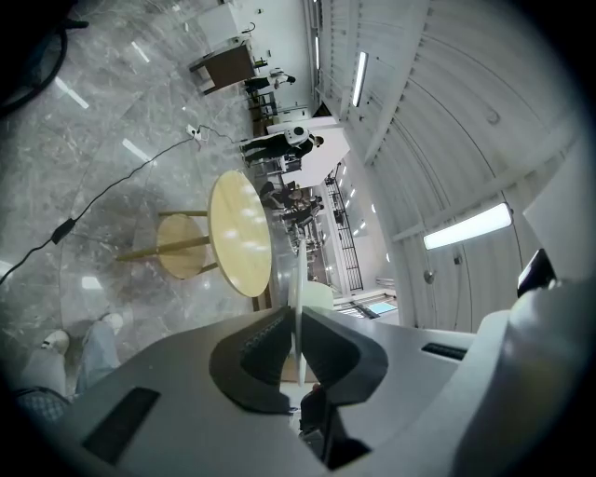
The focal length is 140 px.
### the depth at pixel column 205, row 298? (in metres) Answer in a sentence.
I'd say 1.06 meters.

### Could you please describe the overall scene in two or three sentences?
This is a sideways, wide-angle view of a large indoor space with a shiny grey floor, pale walls and bright strip lights. A round light-wood table stands on the floor near a dark cable, and several people and pieces of furniture are in the background. A gripper with dark fingers holding something thin and pale is in the foreground, and someone's legs and shoes can be seen at the edge.

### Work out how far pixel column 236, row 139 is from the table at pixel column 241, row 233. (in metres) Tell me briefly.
~2.63 meters

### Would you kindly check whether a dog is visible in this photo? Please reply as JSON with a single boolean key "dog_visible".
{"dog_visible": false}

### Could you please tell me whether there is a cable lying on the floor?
Yes, there is.

